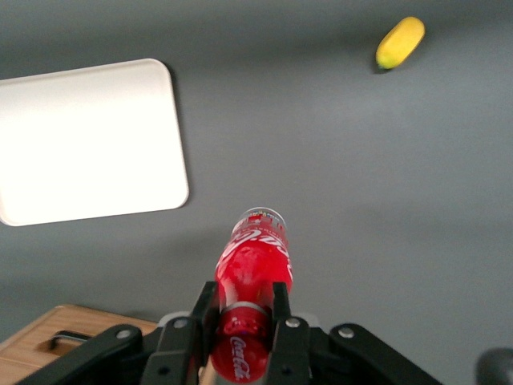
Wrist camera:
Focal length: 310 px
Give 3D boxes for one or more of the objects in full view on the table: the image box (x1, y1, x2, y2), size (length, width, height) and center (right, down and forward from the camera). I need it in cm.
1. small yellow fruit: [376, 17, 425, 69]; [7.9, 4.5, 5.4]; [22.2, -23.4, 48.6] cm

